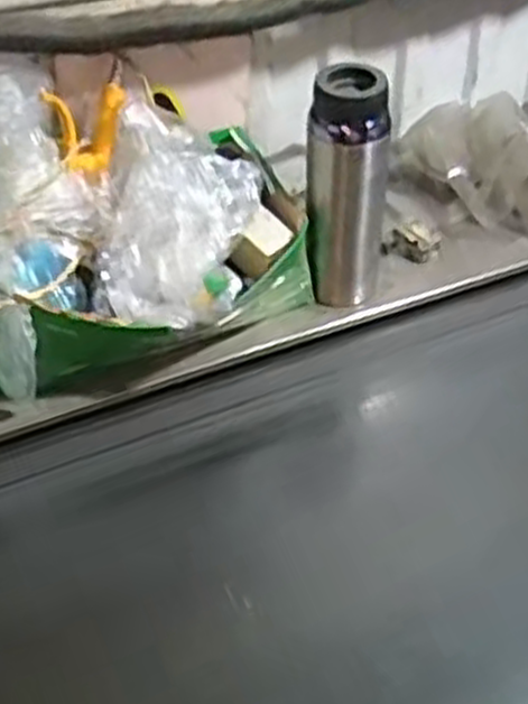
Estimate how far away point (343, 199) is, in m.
0.828
